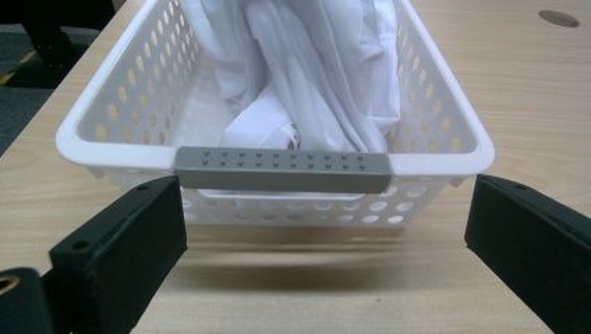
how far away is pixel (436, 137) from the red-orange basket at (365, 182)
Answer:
Not visible.
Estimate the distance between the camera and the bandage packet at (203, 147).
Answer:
Not in frame.
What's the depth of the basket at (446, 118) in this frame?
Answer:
Approximately 15.0 cm.
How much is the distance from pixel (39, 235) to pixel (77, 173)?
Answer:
Approximately 4.4 cm.
